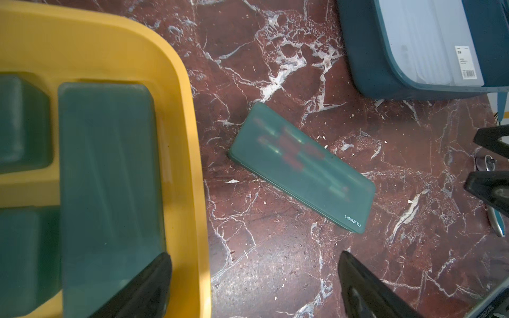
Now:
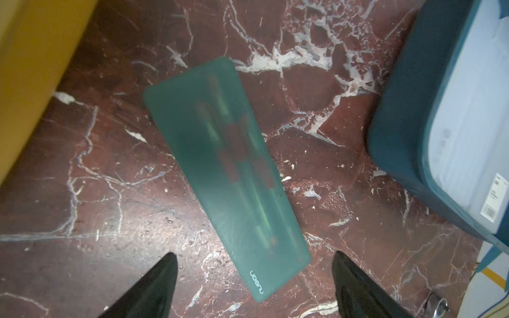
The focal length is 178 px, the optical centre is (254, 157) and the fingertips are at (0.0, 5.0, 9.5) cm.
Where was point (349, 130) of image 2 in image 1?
[342, 90]
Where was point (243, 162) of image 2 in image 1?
[299, 153]
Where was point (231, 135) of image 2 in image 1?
[284, 143]
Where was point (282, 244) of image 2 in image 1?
[351, 188]
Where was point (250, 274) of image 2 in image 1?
[345, 217]
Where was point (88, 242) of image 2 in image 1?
[244, 261]
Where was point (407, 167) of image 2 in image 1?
[393, 85]
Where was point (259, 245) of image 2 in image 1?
[338, 197]
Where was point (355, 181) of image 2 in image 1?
[367, 118]
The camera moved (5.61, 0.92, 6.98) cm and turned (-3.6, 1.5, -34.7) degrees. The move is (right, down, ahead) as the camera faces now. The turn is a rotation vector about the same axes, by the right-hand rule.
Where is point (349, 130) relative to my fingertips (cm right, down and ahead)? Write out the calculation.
In image 1: (342, 90)
Lens distortion: small, but non-square pixels can throw off triangulation
Estimated depth: about 21.5 cm
Right of the camera: about 11.5 cm
Down from the camera: about -3.1 cm
Offset = (right, down, depth) - fingertips = (11.5, -3.1, 21.5) - (0.0, 5.0, 9.5) = (11.5, -8.1, 12.0) cm
Would closing now pinch that exact spot? no
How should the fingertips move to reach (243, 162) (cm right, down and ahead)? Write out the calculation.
In image 1: (299, 153)
Lens distortion: small
Without the rotation = (299, 153) rotated by (3.6, -1.5, 34.7) degrees = (292, 167)
Parallax in x = 292 - 243 = 49 px
Pixels from centre = 292 - 254 = 38 px
Depth = (focal length * move right - pixels from centre * move ahead) / parallax = (178 * 5.61 - 38 * 6.98) / 49 = (998.58 - 265.24) / 49 = 733.34 / 49 = 15.0 cm
Right of the camera = (x - centre x) * depth / focal length = (243 - 254) * 15.0 / 178 = -0.9 cm
Down from the camera = (y - centre y) * depth / focal length = (162 - 157) * 15.0 / 178 = 0.4 cm
Offset = (right, down, depth) - fingertips = (-0.9, 0.4, 15.0) - (0.0, 5.0, 9.5) = (-0.9, -4.6, 5.5) cm
Would closing now pinch that exact spot? no
